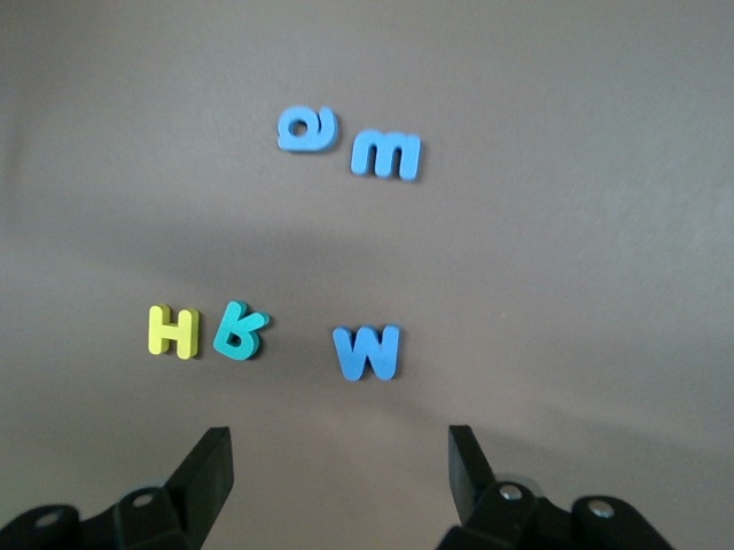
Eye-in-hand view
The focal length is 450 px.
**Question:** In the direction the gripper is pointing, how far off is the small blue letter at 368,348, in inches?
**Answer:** 3.7 in.

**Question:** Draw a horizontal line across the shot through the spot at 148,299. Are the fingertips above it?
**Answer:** No.

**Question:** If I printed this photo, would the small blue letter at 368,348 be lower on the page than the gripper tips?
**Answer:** No.

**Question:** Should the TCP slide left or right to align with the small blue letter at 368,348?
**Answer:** Right.

